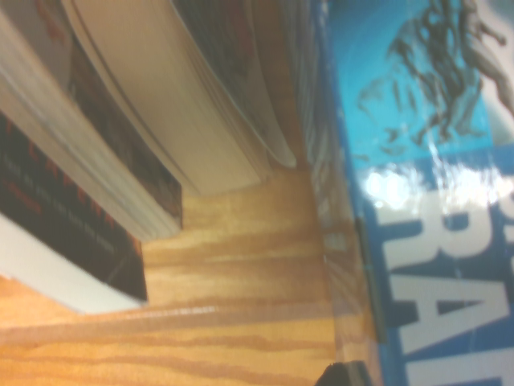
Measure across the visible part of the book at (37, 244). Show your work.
Physical span ~ 3.2 cm
Edge pixels: (8, 275), (86, 193)
Span in pixels = sqrt((86 - 8)**2 + (275 - 193)**2) = 113 px
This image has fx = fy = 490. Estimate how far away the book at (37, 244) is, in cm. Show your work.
Depth = focal length * physical span / span in pixels = 490 * 3.2 / 113 = 13.9 cm
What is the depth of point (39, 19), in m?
0.114
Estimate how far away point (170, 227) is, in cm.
18.4
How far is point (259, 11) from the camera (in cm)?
24.8
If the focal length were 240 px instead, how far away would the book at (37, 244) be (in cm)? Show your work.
Depth = focal length * physical span / span in pixels = 240 * 3.2 / 113 = 6.8 cm
